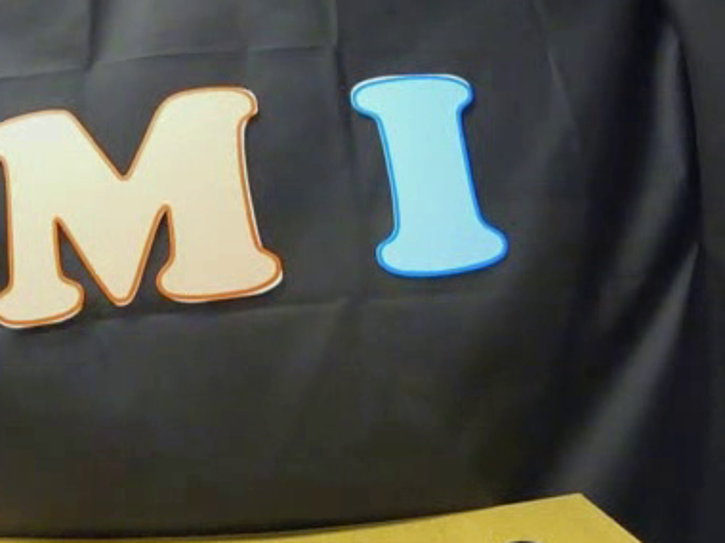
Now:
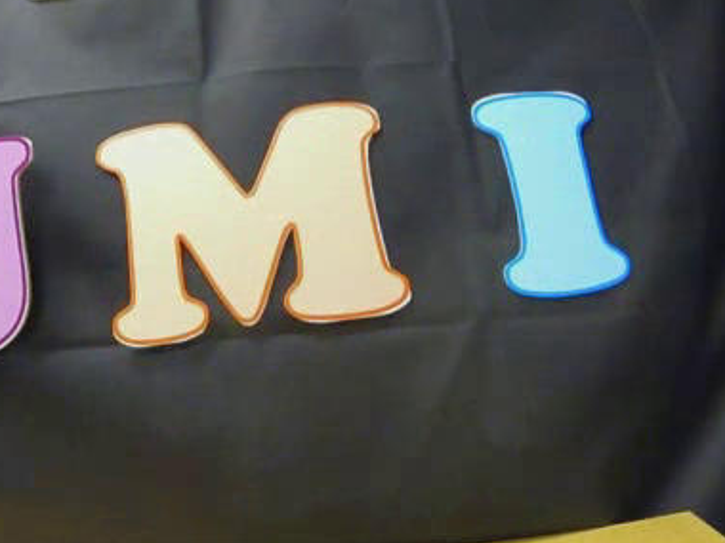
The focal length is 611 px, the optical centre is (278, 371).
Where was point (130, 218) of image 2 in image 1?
[11, 202]
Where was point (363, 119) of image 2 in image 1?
[241, 102]
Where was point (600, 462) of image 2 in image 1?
[477, 442]
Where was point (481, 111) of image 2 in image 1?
[361, 94]
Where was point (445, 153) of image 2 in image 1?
[322, 135]
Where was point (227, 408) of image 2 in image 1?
[103, 387]
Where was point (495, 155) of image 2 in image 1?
[372, 137]
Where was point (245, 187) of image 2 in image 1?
[121, 171]
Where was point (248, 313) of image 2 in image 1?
[122, 293]
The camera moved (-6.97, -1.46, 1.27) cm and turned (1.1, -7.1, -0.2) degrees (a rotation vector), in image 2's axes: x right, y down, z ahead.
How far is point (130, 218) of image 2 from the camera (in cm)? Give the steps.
In image 1: (11, 202)
Lens distortion: too large to triangulate
Depth by eye ≈ 78.2 cm
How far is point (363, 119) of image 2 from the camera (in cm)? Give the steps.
In image 1: (241, 102)
Lens distortion: too large to triangulate
Depth by eye ≈ 74.9 cm
